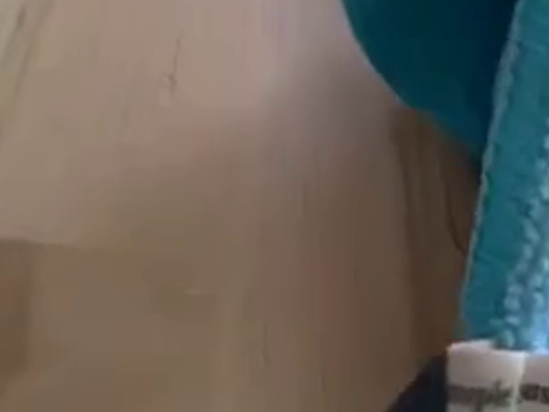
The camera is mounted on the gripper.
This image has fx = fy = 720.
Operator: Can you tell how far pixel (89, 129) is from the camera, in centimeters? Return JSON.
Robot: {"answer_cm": 16.0}
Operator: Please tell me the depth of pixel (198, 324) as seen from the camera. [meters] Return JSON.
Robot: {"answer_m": 0.136}
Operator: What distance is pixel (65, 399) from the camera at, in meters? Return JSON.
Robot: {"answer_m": 0.124}
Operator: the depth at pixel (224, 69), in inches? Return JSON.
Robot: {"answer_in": 7.0}
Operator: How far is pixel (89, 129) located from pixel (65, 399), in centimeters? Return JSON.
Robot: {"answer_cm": 6.0}
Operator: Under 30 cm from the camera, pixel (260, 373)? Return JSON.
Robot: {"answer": true}
